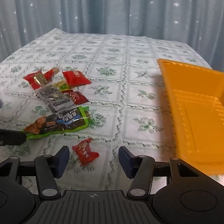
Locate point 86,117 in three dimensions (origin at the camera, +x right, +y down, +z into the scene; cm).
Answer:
(-4.2, 0.8, 23.9)

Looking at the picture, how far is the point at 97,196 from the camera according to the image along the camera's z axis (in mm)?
55

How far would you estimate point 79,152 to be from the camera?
205mm

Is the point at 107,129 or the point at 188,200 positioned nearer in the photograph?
the point at 188,200

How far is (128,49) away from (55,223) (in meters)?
0.574

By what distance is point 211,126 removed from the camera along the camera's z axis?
25.8cm

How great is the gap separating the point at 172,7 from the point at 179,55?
34.7 centimetres

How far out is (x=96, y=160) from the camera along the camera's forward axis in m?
0.202

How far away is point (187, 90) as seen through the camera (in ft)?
1.107

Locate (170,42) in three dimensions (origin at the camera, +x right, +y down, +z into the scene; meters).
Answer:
(0.308, -0.350, 0.670)

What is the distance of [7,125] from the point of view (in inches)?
9.35

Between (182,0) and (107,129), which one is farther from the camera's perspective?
(182,0)

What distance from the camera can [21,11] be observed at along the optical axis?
66.4cm

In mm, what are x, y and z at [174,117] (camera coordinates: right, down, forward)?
(81, 7, 182)

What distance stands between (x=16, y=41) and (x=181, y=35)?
3.447 feet

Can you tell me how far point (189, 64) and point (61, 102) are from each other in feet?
0.988

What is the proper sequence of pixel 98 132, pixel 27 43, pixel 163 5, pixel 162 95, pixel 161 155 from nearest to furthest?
pixel 161 155 → pixel 98 132 → pixel 162 95 → pixel 163 5 → pixel 27 43

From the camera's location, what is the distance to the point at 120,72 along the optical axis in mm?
391

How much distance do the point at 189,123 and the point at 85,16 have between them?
0.802m

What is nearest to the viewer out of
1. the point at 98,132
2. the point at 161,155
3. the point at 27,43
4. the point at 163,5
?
the point at 161,155

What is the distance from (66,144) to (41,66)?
1.039 feet

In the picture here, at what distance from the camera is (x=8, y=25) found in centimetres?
71.6

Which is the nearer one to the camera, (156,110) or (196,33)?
(156,110)
